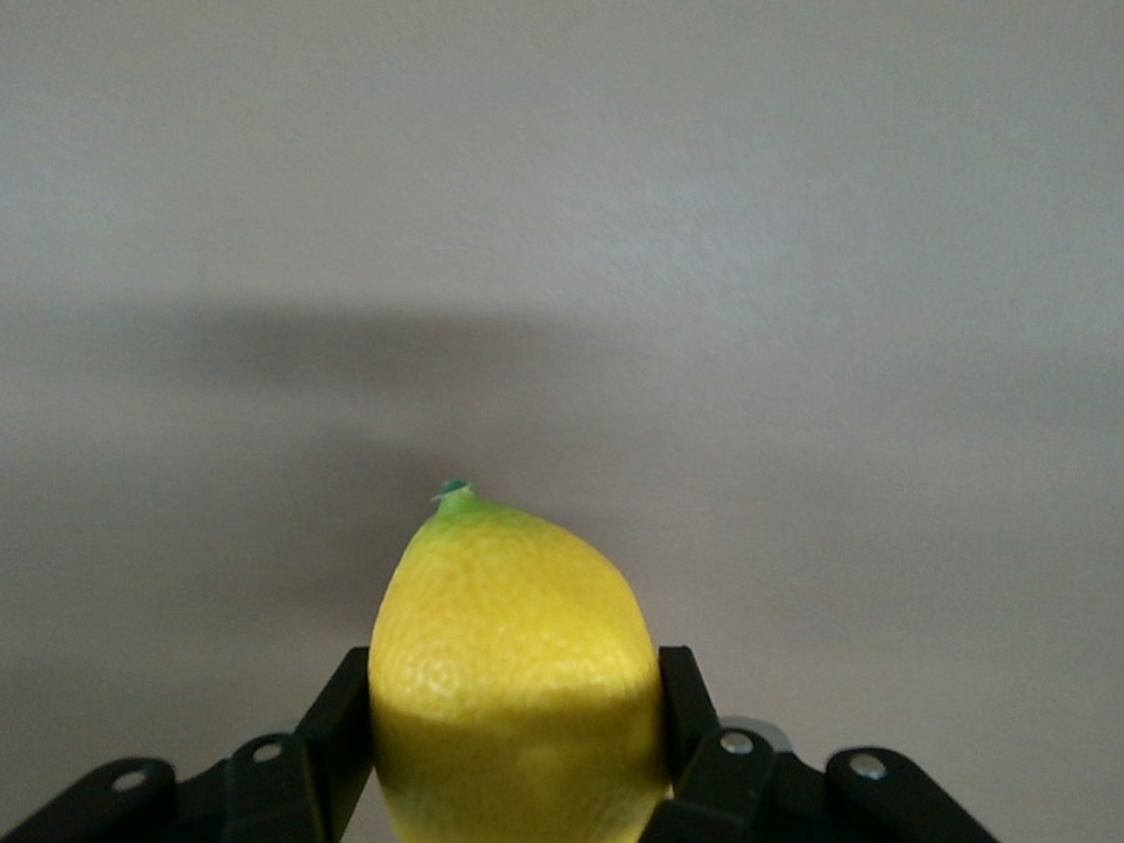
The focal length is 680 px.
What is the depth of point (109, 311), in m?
0.256
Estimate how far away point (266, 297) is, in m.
0.257
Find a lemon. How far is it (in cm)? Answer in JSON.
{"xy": [513, 668], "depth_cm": 12.0}
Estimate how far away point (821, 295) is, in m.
0.263
